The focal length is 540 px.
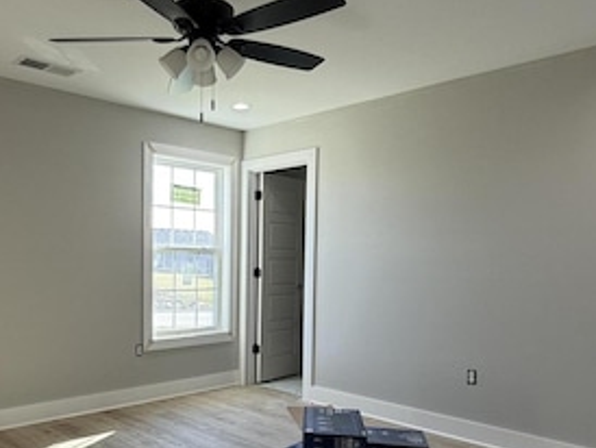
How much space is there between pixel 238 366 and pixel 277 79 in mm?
2983

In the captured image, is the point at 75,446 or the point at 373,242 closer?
the point at 75,446

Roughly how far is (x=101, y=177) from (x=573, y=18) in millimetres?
3392

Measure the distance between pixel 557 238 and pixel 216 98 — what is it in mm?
2712

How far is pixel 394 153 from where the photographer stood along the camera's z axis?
472 centimetres

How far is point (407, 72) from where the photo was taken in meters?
4.23

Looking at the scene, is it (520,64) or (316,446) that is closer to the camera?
(316,446)

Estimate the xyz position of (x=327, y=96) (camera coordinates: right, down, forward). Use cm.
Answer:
(18, -100, 470)

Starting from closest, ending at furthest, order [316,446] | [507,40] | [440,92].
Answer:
[316,446], [507,40], [440,92]

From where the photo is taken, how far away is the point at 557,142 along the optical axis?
3970 mm

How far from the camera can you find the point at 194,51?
264 cm

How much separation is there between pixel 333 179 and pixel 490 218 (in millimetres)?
1410

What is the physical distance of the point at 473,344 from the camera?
4168mm

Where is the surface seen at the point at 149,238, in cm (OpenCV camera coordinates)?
(-140, 15, 481)

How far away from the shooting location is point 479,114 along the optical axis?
4.31 meters

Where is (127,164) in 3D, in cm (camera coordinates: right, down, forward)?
(-154, -51, 467)

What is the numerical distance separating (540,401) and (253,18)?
3.09 m

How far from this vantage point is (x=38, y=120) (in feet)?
13.4

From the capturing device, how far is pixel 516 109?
4.15 meters

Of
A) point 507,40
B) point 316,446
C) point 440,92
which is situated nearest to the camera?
point 316,446

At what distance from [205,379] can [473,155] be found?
313cm

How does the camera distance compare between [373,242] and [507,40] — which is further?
[373,242]

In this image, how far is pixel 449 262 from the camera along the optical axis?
435cm
